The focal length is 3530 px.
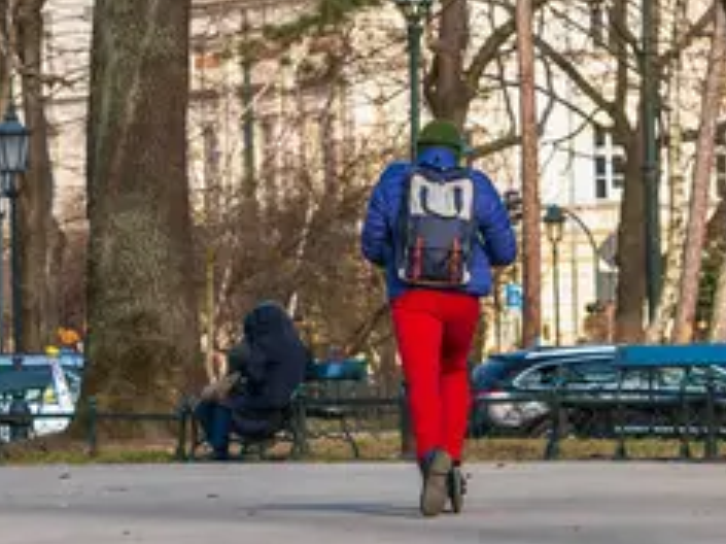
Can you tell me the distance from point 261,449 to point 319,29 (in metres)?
16.6

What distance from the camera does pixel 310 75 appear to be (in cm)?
4574

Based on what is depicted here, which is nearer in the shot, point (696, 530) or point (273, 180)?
point (696, 530)

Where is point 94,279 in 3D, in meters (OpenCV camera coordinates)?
(-2.19, 0.06, 28.69)

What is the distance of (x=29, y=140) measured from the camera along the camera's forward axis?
43.4m

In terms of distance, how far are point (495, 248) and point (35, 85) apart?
81.2 feet

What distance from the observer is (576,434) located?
1263 inches

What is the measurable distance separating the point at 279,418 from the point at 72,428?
282 cm

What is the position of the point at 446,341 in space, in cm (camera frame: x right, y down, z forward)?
(38, 32, 1632)

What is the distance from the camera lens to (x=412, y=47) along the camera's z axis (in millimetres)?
27400

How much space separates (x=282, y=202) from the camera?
6070 cm

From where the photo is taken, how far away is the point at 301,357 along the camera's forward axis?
26589 millimetres

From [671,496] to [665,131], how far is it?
36.2m

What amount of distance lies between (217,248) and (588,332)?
8936mm

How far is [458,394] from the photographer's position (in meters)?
16.3

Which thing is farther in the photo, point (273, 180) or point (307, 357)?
point (273, 180)

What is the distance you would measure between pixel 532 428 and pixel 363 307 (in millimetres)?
23309

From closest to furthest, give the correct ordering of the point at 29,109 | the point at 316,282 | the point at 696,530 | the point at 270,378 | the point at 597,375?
the point at 696,530 < the point at 270,378 < the point at 597,375 < the point at 29,109 < the point at 316,282

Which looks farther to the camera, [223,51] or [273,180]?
[273,180]

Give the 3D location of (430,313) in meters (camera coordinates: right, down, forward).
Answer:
(0.31, 0.19, 16.24)

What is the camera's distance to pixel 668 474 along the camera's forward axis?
73.6ft

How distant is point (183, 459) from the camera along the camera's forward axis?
26.5 metres

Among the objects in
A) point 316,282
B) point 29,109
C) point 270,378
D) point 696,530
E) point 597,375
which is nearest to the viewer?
point 696,530
